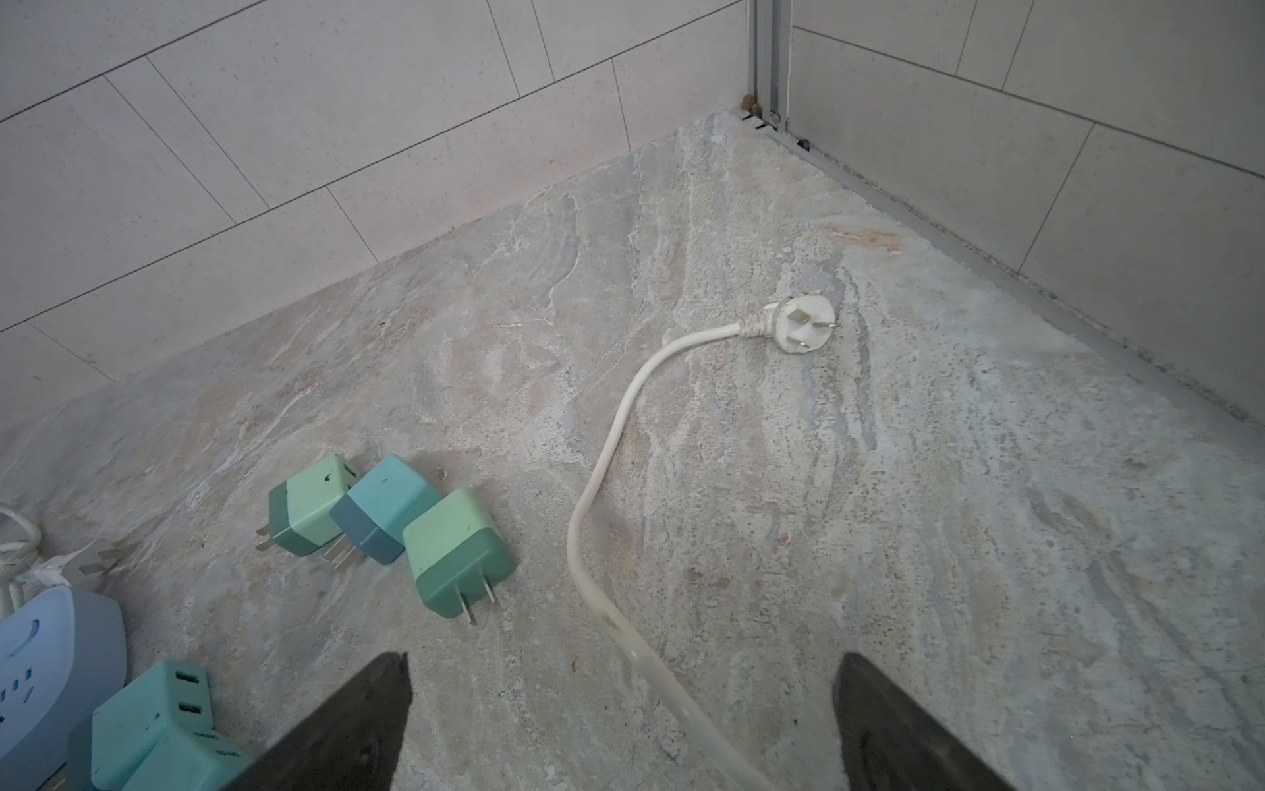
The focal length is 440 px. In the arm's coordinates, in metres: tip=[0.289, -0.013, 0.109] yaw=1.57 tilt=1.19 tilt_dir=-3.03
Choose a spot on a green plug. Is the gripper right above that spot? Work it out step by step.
Green plug: pixel (463, 561)
Spot straight below the gripper: (679, 746)
Offset right in the picture ≈ -0.090 m
Offset up in the picture ≈ 0.068 m
Picture right, in the arm's axes = (cos(yaw), sin(yaw)) = (cos(1.57), sin(1.57)) = (0.001, 1.000)
Picture up, in the arm's axes = (-sin(yaw), cos(yaw)) = (-1.000, 0.001)
Move = offset right · picture right + offset up · picture up = -0.090 · (0.001, 1.000) + 0.068 · (-1.000, 0.001) = (-0.068, -0.090) m
Goal = tip + move = (0.289, -0.013) + (-0.068, -0.090) = (0.221, -0.103) m
Distance to move = √((-0.068)² + (-0.090)²) = 0.113 m
Lined up (within 0.02 m)? 0.113 ≥ 0.02, so no
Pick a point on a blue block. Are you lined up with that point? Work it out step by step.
Blue block: pixel (393, 496)
Spot straight below the gripper: (679, 746)
Offset right in the picture ≈ -0.141 m
Offset up in the picture ≈ 0.109 m
Picture right, in the arm's axes = (cos(yaw), sin(yaw)) = (cos(1.57), sin(1.57)) = (0.001, 1.000)
Picture up, in the arm's axes = (-sin(yaw), cos(yaw)) = (-1.000, 0.001)
Move = offset right · picture right + offset up · picture up = -0.141 · (0.001, 1.000) + 0.109 · (-1.000, 0.001) = (-0.109, -0.141) m
Goal = tip + move = (0.289, -0.013) + (-0.109, -0.141) = (0.180, -0.154) m
Distance to move = √((-0.109)² + (-0.141)²) = 0.178 m
Lined up (within 0.02 m)? 0.178 ≥ 0.02, so no
